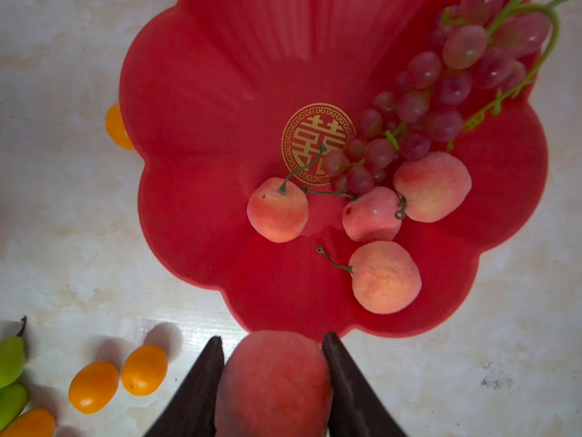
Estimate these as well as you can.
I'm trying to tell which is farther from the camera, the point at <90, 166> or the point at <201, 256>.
the point at <90, 166>
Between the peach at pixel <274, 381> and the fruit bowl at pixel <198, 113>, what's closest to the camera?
the peach
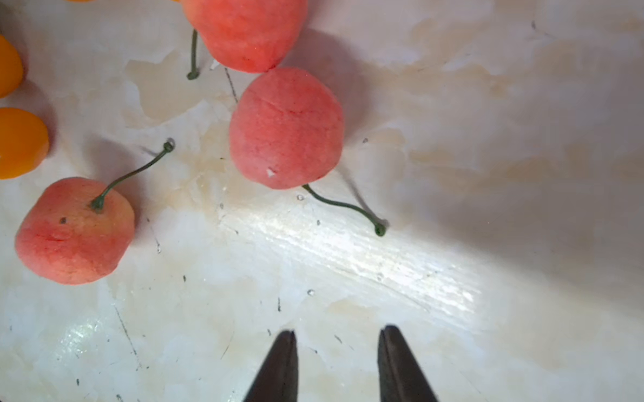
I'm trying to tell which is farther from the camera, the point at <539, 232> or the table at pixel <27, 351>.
the table at pixel <27, 351>
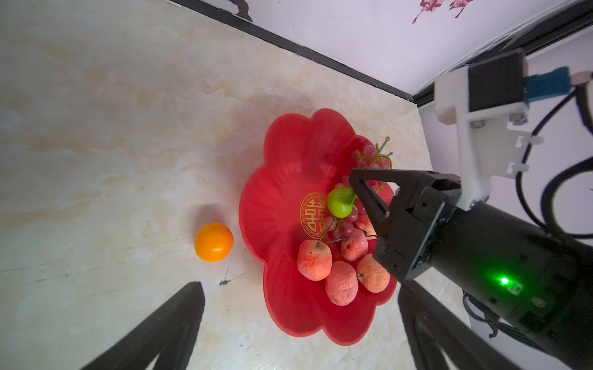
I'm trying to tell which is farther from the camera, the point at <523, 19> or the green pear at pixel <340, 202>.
the point at <523, 19>
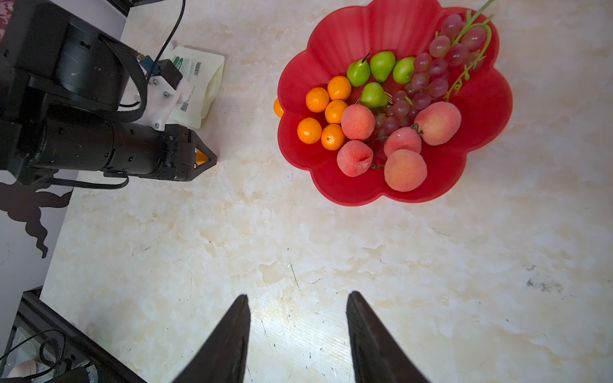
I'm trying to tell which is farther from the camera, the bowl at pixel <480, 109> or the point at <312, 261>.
the point at <312, 261>
